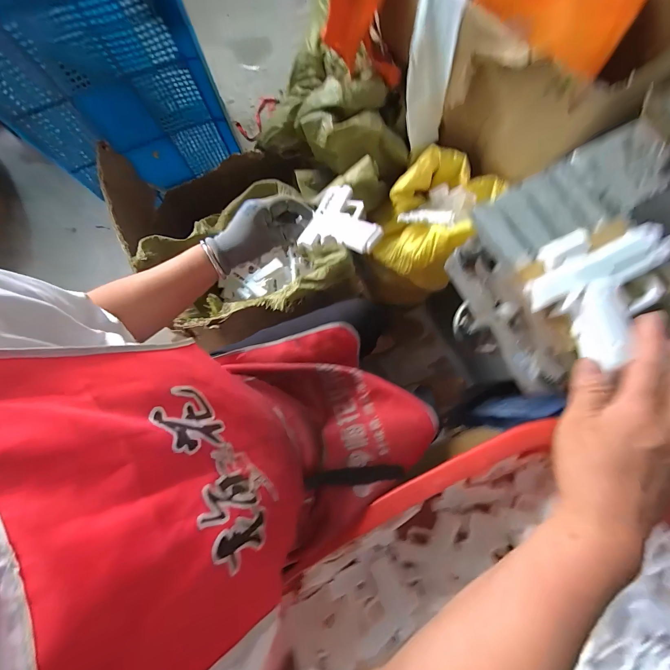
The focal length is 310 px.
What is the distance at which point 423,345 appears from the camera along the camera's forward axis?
1059 mm

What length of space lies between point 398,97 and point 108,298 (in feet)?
2.531

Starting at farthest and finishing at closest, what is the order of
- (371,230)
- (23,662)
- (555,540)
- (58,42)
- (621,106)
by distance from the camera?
(58,42) → (621,106) → (371,230) → (555,540) → (23,662)

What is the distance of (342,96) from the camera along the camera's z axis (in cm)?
70.8

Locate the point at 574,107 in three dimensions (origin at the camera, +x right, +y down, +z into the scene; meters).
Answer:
(0.390, -0.370, 0.499)

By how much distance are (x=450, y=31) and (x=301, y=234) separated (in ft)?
1.662

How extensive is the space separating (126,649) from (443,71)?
90.1cm

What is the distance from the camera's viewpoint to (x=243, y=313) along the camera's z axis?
663mm

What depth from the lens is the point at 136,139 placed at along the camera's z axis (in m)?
0.865

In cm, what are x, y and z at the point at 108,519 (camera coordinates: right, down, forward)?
(-12.2, 9.9, 16.5)

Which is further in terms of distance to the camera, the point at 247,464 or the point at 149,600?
the point at 247,464

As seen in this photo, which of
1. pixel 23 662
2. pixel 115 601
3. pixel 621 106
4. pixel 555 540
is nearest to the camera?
pixel 23 662

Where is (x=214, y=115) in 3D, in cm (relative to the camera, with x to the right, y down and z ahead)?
(-35.4, -64.7, 90.3)

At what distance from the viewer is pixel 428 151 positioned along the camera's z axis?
70.2 centimetres

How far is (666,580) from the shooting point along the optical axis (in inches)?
18.99

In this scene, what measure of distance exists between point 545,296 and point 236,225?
1.234 ft

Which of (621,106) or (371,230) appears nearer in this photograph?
(371,230)

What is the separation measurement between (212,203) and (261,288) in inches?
17.83

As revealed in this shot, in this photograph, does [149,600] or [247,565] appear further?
[247,565]

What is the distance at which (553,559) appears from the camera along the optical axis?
212 mm

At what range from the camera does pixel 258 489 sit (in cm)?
27.2

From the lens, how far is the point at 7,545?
133mm

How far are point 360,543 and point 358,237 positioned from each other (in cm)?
54.3
